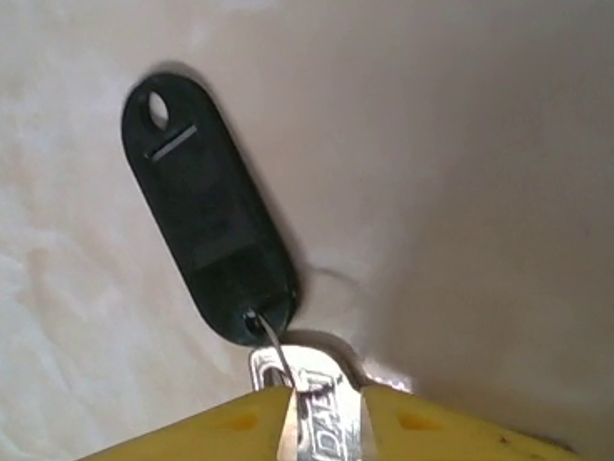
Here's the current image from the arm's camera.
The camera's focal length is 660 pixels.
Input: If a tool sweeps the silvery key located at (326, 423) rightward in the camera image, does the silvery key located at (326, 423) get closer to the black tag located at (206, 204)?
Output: no
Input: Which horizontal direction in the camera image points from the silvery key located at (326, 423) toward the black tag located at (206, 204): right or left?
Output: left
